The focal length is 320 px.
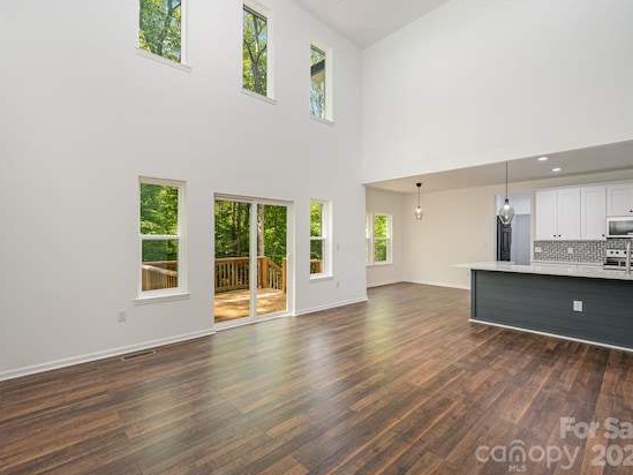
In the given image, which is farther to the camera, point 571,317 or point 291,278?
point 291,278

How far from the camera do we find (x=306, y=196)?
5.81 m

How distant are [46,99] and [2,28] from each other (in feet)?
2.17

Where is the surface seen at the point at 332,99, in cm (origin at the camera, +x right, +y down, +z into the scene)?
(31, -274, 636)

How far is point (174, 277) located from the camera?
427cm

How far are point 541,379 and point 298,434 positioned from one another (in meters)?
2.46

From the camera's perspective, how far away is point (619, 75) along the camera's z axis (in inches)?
160

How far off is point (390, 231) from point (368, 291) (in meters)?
2.21

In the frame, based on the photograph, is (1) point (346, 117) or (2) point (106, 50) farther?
(1) point (346, 117)

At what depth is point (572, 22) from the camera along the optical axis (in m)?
4.42

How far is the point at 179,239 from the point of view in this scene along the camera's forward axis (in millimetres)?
4273

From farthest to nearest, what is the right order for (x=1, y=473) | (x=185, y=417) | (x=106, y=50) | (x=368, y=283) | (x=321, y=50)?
(x=368, y=283) > (x=321, y=50) > (x=106, y=50) > (x=185, y=417) > (x=1, y=473)

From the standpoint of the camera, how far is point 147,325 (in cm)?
389

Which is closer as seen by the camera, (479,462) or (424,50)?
(479,462)

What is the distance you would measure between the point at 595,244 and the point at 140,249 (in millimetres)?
8066

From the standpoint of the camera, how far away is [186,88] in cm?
426

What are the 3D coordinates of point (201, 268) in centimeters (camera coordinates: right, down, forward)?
(-161, 42, 439)

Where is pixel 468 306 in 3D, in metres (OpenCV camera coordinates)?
(3.00, 1.36, 6.35)

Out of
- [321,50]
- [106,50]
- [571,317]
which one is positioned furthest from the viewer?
[321,50]

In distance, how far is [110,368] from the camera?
3.28 m

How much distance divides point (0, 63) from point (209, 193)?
7.70 ft

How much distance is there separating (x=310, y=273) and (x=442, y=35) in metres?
4.96

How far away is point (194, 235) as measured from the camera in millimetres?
4309
